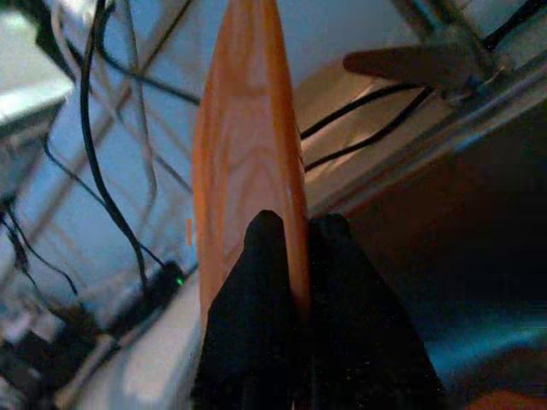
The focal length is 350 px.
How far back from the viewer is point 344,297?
0.06 metres

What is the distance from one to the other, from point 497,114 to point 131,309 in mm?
465

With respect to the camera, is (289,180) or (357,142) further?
(357,142)

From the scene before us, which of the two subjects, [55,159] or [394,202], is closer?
[394,202]

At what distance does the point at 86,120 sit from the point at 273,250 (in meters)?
0.28

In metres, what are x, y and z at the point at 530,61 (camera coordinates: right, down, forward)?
(0.161, -0.088, 0.211)

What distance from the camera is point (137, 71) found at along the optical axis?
31.1 centimetres

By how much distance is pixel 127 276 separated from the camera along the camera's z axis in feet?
1.64

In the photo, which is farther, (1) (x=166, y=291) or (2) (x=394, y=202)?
(1) (x=166, y=291)

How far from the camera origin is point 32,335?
1.731 feet

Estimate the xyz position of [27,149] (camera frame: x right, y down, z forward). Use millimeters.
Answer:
(-270, -56, 368)

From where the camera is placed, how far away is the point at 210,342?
0.06 meters

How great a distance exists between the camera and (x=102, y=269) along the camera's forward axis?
20.02 inches

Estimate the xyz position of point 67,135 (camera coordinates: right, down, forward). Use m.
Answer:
(-0.222, -0.071, 0.360)

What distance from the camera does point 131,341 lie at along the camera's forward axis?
44.2cm

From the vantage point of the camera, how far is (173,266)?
0.46m

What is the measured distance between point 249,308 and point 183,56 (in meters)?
0.29

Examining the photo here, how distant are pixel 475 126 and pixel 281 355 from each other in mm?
217

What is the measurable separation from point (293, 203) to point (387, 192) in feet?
0.65

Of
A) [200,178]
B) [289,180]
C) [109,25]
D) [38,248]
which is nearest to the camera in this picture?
[289,180]

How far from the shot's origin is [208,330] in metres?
0.06

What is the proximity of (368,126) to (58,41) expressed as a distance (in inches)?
12.97

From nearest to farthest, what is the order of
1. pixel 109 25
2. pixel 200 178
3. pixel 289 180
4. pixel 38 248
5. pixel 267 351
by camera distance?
pixel 267 351
pixel 289 180
pixel 200 178
pixel 109 25
pixel 38 248
